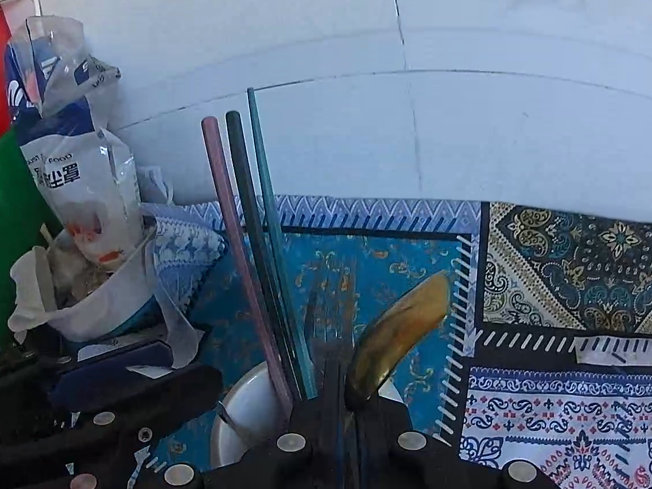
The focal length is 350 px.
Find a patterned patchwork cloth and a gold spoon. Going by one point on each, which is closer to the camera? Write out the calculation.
Patterned patchwork cloth: pixel (636, 360), depth ~ 19.9 cm
Gold spoon: pixel (374, 350), depth ~ 10.0 cm
Comparison: 10.0 < 19.9
Closer to the camera: gold spoon
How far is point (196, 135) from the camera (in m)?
0.284
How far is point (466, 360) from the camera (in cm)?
24.4
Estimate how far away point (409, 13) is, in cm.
16.7
